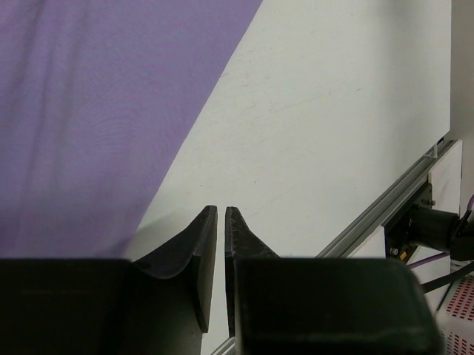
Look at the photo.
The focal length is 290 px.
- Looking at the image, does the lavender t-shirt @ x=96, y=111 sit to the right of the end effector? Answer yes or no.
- No
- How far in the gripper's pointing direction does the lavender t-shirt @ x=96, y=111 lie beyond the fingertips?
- About 5 cm
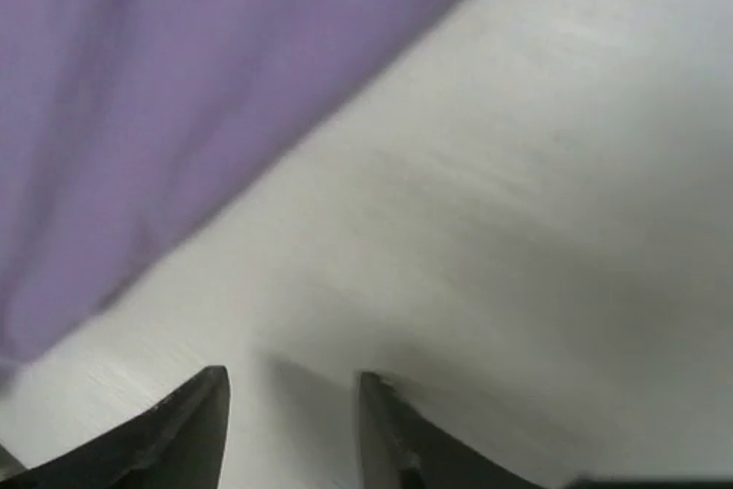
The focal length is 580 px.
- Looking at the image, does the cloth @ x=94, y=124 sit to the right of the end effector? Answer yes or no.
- No
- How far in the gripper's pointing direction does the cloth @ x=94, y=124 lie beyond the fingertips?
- About 8 cm
